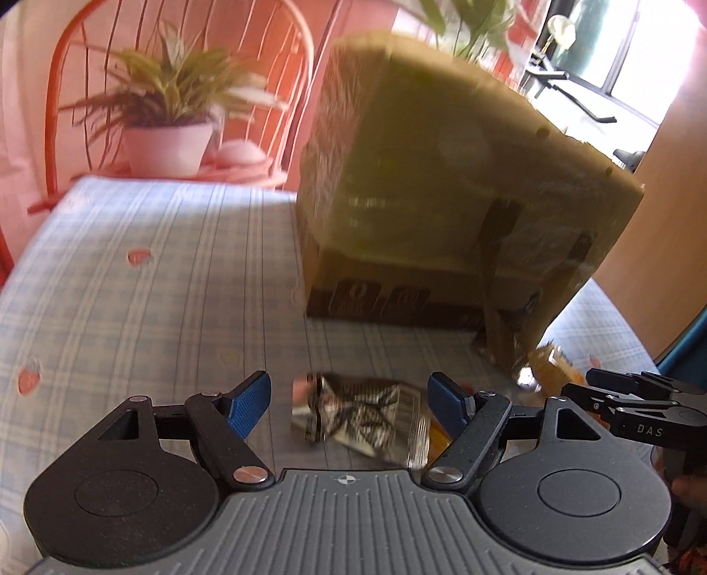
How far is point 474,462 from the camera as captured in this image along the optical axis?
63mm

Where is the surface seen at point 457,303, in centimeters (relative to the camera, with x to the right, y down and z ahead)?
(9.8, 0.3, 28.3)

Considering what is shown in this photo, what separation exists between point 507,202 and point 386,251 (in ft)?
0.31

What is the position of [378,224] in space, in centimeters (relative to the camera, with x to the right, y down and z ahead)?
(2.0, -4.9, 21.2)

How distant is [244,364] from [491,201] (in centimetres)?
21.2

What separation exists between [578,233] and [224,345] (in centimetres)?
31.2

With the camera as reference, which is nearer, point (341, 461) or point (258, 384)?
point (258, 384)

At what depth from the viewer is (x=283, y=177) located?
1.803 ft

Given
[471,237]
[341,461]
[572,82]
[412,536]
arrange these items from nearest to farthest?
[412,536] < [341,461] < [471,237] < [572,82]

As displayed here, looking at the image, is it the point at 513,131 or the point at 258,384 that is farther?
the point at 513,131

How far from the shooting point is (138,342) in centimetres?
21.5

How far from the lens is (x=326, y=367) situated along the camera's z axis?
252 mm

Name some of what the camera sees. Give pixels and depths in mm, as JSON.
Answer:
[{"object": "tablecloth", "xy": [132, 283], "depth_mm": 249}, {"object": "orange packet", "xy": [549, 367], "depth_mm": 254}, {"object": "tall cardboard box", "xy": [446, 208], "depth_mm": 206}]

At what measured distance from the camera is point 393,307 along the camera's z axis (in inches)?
10.94

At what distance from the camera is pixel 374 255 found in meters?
0.23

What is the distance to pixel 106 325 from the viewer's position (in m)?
0.21

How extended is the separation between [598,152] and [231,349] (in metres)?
0.32

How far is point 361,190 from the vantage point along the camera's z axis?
19.3 cm
